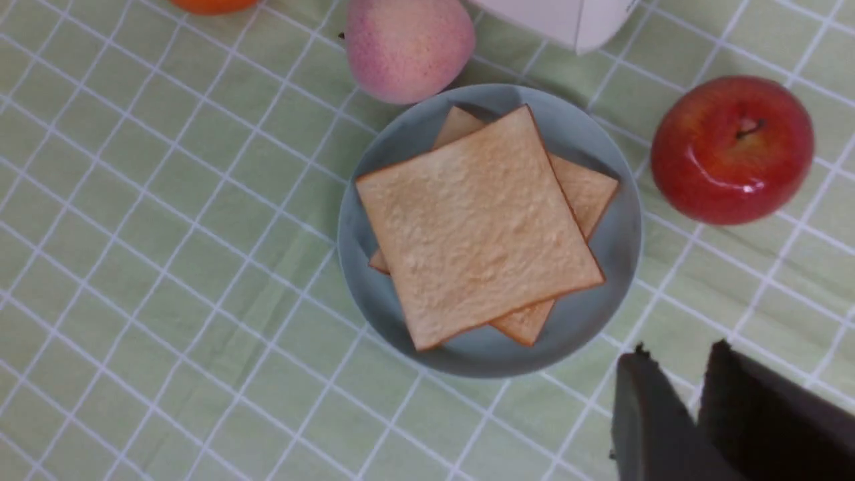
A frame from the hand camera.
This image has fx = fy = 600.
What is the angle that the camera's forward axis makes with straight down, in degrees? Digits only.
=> 15
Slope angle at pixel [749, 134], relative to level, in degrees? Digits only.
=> 12
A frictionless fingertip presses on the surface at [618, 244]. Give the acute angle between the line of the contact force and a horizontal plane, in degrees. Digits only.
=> 54
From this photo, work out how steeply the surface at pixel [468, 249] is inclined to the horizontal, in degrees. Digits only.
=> 1
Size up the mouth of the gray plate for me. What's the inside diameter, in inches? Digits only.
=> 7
